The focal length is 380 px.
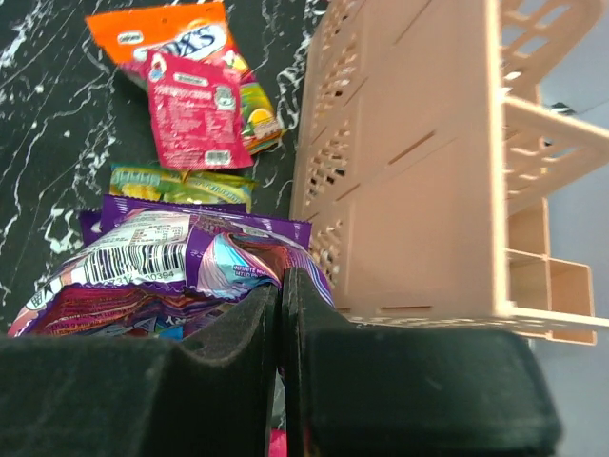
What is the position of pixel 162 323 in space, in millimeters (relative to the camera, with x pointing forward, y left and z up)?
(136, 52, -33)

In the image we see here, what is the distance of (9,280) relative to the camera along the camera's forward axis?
30.4 centimetres

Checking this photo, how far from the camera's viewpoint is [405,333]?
3.4cm

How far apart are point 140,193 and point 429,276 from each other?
0.262 metres

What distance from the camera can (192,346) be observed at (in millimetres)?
71

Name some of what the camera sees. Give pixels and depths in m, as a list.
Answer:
- orange packet [163, 32]: 0.357 m
- orange plastic lattice rack [409, 171]: 0.183 m
- crumpled purple packet [191, 251]: 0.130 m

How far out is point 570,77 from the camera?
0.522m

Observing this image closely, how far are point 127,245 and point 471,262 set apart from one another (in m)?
0.122

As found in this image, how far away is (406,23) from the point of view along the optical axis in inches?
8.32

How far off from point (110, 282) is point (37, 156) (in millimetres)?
283

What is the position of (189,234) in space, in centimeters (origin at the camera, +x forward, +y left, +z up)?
(13.8, 4.2, -0.1)

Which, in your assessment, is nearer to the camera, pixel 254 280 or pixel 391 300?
pixel 254 280

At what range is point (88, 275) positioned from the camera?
11.9cm

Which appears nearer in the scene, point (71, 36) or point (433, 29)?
point (433, 29)

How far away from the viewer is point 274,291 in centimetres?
11.8

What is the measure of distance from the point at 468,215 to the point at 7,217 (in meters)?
0.358

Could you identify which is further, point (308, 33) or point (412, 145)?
point (308, 33)

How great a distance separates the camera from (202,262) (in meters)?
0.129
